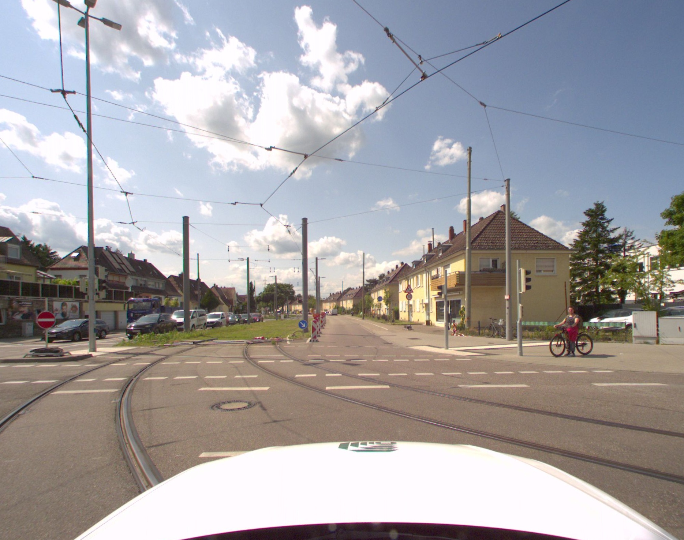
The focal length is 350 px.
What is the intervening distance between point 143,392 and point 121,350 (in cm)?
1062

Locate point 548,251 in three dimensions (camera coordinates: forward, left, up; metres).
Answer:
(27.67, -16.50, 1.46)

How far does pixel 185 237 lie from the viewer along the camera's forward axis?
26886 millimetres

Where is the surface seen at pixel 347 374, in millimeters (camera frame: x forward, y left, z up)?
(8488, -146, -2543)

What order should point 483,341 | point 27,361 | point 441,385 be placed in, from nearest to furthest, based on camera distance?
point 441,385 < point 27,361 < point 483,341

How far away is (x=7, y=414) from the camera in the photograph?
554cm

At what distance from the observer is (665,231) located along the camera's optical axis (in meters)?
17.4

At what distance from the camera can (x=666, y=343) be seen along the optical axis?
45.1 feet

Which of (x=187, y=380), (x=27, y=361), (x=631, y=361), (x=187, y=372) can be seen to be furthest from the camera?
(x=27, y=361)

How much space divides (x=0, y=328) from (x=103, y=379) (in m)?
26.0

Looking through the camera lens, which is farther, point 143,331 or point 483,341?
point 143,331

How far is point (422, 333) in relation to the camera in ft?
82.8

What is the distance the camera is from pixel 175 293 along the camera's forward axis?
229 feet

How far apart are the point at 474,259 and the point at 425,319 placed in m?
13.1

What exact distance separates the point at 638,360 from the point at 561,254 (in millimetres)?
19906

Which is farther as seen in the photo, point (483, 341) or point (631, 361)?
point (483, 341)

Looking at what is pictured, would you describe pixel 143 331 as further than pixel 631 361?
Yes

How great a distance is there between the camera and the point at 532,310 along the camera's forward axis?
27361 mm

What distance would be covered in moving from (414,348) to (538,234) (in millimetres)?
19675

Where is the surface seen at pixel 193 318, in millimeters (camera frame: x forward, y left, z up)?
(30963, 12642, -4226)

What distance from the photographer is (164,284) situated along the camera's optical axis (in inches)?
2606

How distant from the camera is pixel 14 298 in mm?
28225

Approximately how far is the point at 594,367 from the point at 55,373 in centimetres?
1481
